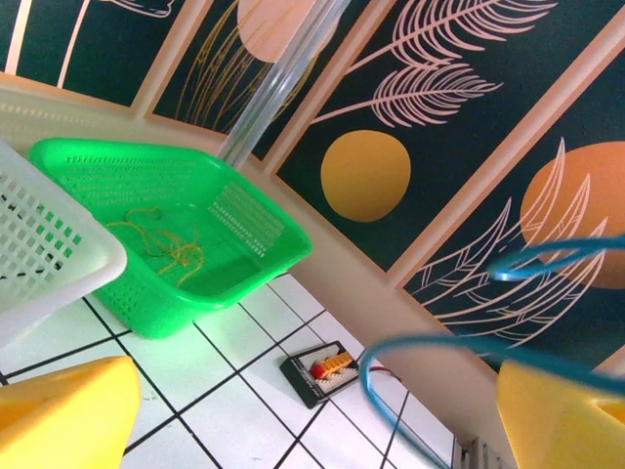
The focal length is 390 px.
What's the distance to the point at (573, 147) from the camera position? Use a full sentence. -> Looking through the camera, the point at (573, 147) is about 60.7 centimetres away.
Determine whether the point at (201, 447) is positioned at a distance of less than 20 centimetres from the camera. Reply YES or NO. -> NO
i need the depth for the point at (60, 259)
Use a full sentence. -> The distance from the camera to the point at (60, 259) is 32.5 centimetres.
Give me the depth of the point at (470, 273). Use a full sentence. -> Relative to the camera, the point at (470, 273) sits at a depth of 68.6 centimetres.
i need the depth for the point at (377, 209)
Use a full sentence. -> Along the camera's viewing axis, the point at (377, 209) is 74.4 centimetres out.
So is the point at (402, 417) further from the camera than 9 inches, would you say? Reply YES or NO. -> YES
